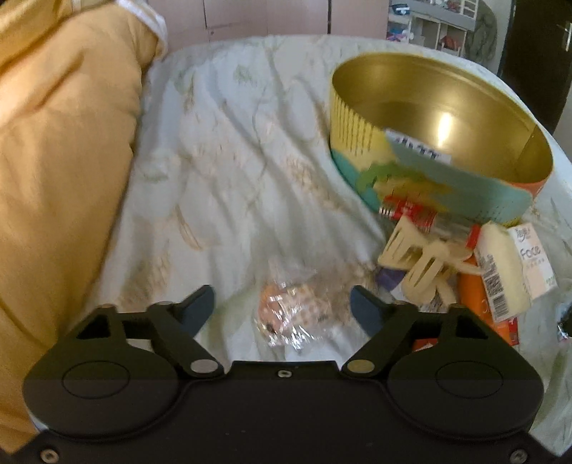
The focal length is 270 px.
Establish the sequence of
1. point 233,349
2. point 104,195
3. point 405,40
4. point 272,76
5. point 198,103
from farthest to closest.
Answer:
point 405,40, point 272,76, point 198,103, point 104,195, point 233,349

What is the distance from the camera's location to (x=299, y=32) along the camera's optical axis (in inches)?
55.56

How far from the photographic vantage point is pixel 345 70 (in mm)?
267

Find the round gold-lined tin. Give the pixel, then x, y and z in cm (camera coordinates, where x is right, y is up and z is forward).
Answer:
[358, 118], at (5.6, 8.4, 19.0)

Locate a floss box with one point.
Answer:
[418,150]

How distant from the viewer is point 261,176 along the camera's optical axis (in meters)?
0.244

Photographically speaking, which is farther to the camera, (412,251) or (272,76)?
(272,76)

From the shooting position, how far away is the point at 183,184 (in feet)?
0.823

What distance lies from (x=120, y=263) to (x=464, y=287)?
27.3 cm

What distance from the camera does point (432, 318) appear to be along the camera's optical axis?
0.081 metres

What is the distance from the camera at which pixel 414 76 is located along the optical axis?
0.312 m

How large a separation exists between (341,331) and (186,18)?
1.968m

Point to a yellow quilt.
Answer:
[61,143]

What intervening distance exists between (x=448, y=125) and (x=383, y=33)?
1.618 metres

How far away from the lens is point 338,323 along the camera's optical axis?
0.175m

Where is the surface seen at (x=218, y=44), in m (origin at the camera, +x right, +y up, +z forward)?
(-0.151, 0.408, 0.485)

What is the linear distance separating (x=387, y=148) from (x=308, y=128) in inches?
5.51

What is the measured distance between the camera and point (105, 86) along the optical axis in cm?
24.7

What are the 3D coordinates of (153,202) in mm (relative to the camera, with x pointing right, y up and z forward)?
(-126, 22, 232)

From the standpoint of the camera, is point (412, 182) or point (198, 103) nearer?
point (412, 182)
